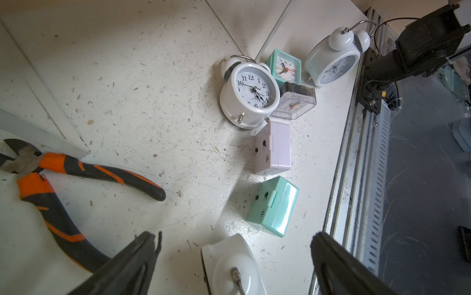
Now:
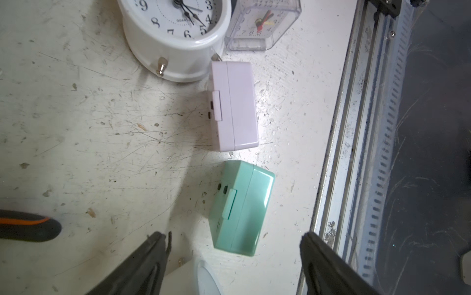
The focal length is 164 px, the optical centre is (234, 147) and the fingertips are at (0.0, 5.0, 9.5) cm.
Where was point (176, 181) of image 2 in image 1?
[230, 188]
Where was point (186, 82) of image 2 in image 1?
[246, 129]
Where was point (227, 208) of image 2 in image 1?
[271, 200]
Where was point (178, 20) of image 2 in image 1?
[252, 98]
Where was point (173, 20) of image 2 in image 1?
[250, 98]
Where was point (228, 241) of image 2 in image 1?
[269, 221]
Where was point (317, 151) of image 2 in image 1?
[323, 192]
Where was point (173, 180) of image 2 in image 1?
[228, 186]
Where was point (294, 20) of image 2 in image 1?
[311, 107]
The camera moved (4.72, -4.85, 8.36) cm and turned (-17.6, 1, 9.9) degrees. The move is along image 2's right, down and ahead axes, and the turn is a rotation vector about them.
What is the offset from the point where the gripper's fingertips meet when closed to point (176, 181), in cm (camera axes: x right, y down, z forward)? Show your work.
In image 1: (230, 188)
Lens distortion: small
Corrected for the turn = (230, 188) rotated by (17.6, -1, -9.9) degrees = (230, 137)
Disparity in x = 230 - 176 = 54 px
Pixels from centre = 230 - 234 = -4 px
Depth = (focal length * move right - pixels from centre * move ahead) / disparity = (164 * 4.72 - (-4) * 8.36) / 54 = (774.08 - (-33.44)) / 54 = 807.52 / 54 = 15.0 cm
Right of the camera ~ -5.2 cm
Down from the camera ~ 2.9 cm
Offset = (right, down, depth) - fingertips = (-5.2, 2.9, 15.0) - (0.0, 5.0, 9.5) = (-5.2, -2.1, 5.5) cm
If I closed now, would that point be between the fingertips? no
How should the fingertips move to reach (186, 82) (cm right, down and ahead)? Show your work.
In image 1: (246, 129)
Lens distortion: small
Corrected for the turn = (246, 129) rotated by (17.6, -1, -9.9) degrees = (236, 73)
Disparity in x = 236 - 186 = 50 px
Pixels from centre = 236 - 234 = 2 px
Depth = (focal length * move right - pixels from centre * move ahead) / disparity = (164 * 4.72 - 2 * 8.36) / 50 = (774.08 - 16.72) / 50 = 757.36 / 50 = 15.1 cm
Right of the camera ~ -4.4 cm
Down from the camera ~ -5.6 cm
Offset = (right, down, depth) - fingertips = (-4.4, -5.6, 15.1) - (0.0, 5.0, 9.5) = (-4.4, -10.6, 5.6) cm
If I closed now, would that point be between the fingertips? no
